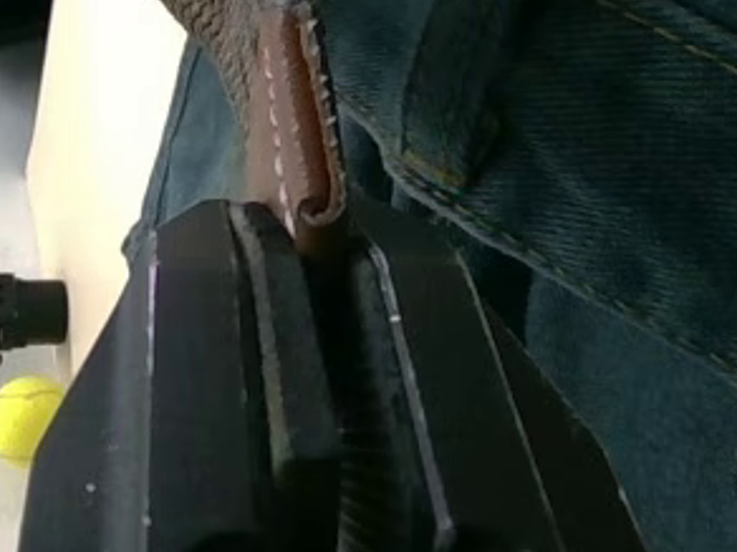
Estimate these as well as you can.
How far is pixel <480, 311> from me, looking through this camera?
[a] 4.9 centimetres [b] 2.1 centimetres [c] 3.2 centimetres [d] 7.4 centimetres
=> [d]
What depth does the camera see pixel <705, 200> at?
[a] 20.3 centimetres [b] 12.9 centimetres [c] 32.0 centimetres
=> [b]
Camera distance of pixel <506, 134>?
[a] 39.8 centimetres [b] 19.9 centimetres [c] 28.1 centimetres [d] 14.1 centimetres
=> [d]
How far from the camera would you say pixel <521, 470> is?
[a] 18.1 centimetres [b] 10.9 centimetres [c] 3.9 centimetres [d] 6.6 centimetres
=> [d]
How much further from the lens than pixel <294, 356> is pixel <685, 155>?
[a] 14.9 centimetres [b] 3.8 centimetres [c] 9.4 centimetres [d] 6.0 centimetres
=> [d]
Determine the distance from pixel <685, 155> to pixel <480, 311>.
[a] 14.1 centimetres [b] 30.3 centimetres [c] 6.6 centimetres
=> [c]
